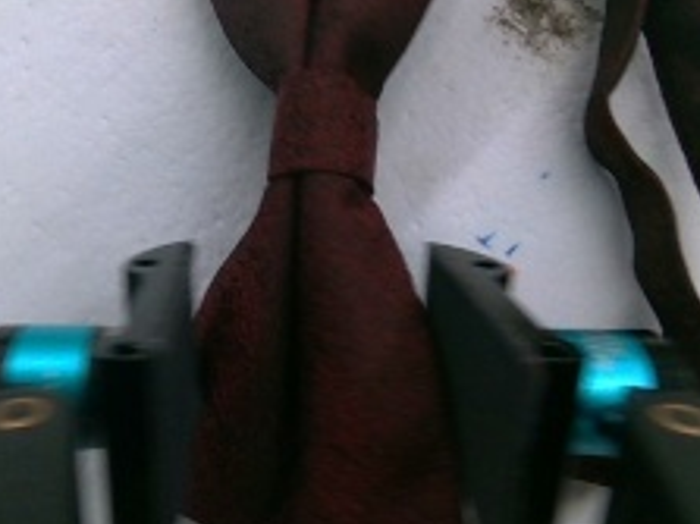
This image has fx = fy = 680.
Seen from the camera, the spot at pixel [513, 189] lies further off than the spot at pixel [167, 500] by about 5.7 centimetres.
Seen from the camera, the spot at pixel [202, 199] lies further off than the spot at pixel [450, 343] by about 3.7 centimetres.
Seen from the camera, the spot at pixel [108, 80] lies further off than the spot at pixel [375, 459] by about 4.5 centimetres.
